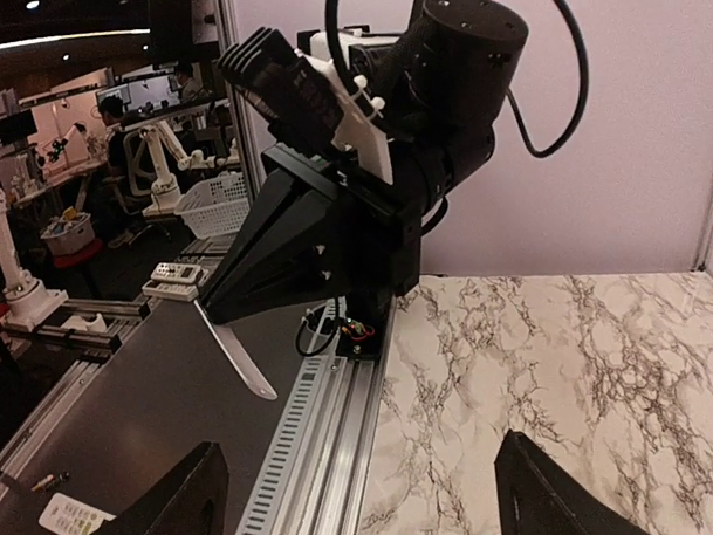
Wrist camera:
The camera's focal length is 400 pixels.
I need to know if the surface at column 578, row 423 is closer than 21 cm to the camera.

No

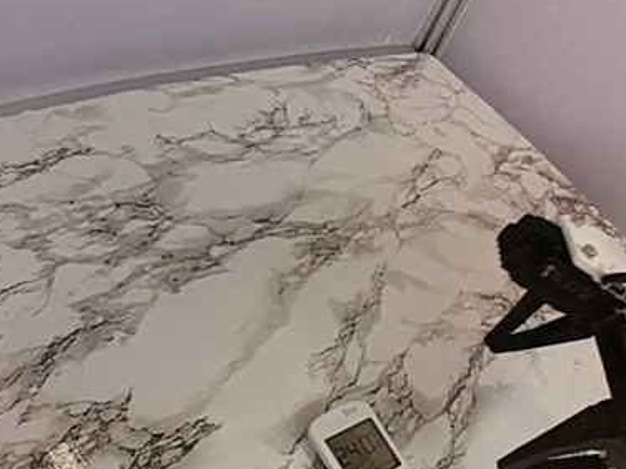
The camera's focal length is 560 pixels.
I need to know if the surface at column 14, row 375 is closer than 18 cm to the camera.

No

